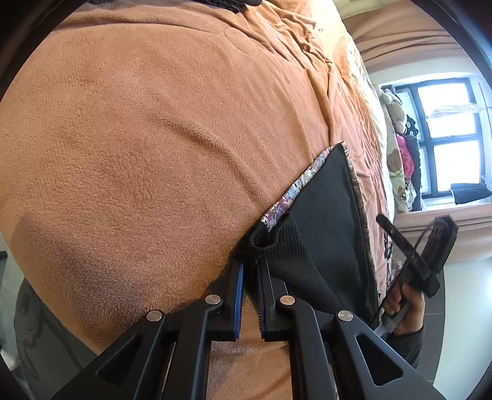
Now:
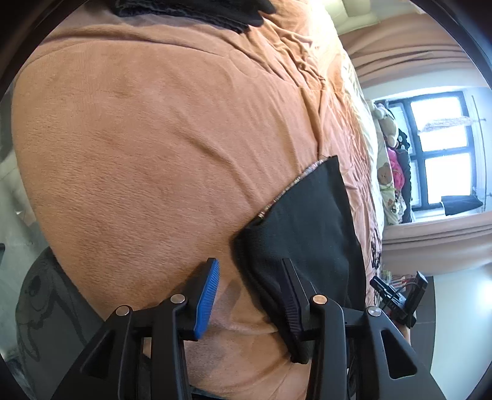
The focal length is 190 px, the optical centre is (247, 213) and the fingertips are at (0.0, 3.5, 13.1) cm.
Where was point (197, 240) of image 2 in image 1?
[186, 256]
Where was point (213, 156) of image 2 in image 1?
[204, 144]
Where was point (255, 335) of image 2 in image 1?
[263, 352]
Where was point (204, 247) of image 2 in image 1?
[196, 263]
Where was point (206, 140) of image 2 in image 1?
[195, 125]
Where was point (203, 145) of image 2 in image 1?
[190, 131]
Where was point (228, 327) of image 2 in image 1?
[231, 350]
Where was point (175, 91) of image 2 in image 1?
[155, 71]
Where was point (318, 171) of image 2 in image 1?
[329, 159]
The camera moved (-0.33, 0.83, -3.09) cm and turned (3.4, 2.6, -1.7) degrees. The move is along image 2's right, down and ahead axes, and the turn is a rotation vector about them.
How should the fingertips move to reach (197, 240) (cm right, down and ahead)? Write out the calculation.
Same point in image 1: (186, 256)
Lens distortion: small
Corrected for the turn = (186, 256) rotated by (-3.4, -2.6, 1.7) degrees = (174, 267)
Shift in y = 267 - 240 = 27 px
Pixels from centre = 267 - 213 = 54 px
Depth = (focal length * move down - pixels from centre * move ahead) / shift = (190 * 0.83 - 54 * (-3.09)) / 27 = (157.7 - (-166.86)) / 27 = 324.56 / 27 = 12.0 cm
Right of the camera = (x - centre x) * depth / focal length = (197 - 247) * 12.0 / 190 = -3.2 cm
Down from the camera = (y - centre y) * depth / focal length = (240 - 213) * 12.0 / 190 = 1.7 cm
From the fingertips = (right, down, depth) - fingertips = (-3.2, 1.7, 12.0) - (0.0, 3.5, 13.1) = (-3.2, -1.8, -1.1) cm
Is that point where the fingertips would close? no
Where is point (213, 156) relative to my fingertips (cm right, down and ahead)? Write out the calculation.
Same point in image 1: (204, 144)
Lens distortion: small
Corrected for the turn = (204, 144) rotated by (-3.4, -2.6, 1.7) degrees = (198, 154)
Shift in x = 198 - 213 = -15 px
Pixels from centre = 198 - 247 = -49 px
Depth = (focal length * move right - pixels from centre * move ahead) / shift = (190 * (-0.33) - (-49) * (-3.09)) / (-15) = (-62.7 - 151.41) / (-15) = -214.11 / (-15) = 14.3 cm
Right of the camera: about -2.7 cm
Down from the camera: about -4.5 cm
From the fingertips = (right, down, depth) - fingertips = (-2.7, -4.5, 14.3) - (0.0, 3.5, 13.1) = (-2.7, -8.0, 1.2) cm
Is that point where the fingertips would close? no
